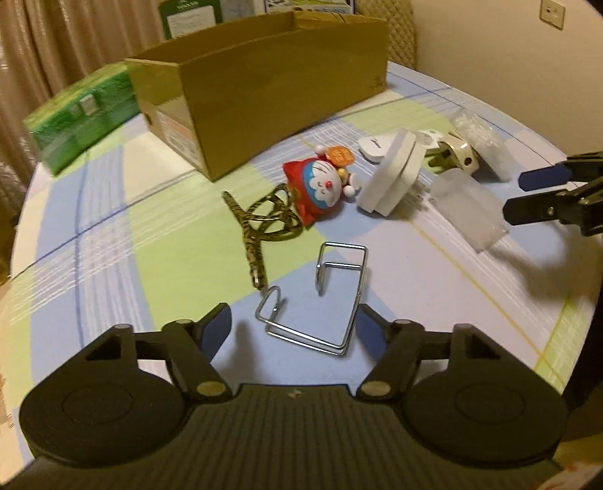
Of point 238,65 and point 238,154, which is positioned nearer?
point 238,65

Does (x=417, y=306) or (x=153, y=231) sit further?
(x=153, y=231)

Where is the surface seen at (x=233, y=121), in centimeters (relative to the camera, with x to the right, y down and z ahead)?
(-6.0, -11.5, 25.3)

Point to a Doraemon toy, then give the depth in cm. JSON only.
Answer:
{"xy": [320, 185], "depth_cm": 21.1}

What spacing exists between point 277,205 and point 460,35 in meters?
1.02

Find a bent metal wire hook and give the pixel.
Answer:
(360, 293)

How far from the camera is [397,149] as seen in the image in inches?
7.63

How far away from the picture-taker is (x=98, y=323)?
0.601ft

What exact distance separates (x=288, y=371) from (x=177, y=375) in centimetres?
10.5

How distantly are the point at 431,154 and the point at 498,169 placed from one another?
3.25 inches

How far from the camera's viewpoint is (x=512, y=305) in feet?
0.55

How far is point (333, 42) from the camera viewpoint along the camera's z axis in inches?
10.70

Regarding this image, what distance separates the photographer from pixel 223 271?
211mm

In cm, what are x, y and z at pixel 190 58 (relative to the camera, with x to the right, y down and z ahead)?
(-16.2, -28.4, 35.1)

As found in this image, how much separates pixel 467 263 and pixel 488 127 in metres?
0.15

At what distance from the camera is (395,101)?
1.286 ft

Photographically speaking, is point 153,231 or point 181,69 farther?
point 153,231

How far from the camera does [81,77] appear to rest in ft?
2.91

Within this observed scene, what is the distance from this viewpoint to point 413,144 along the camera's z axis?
202mm
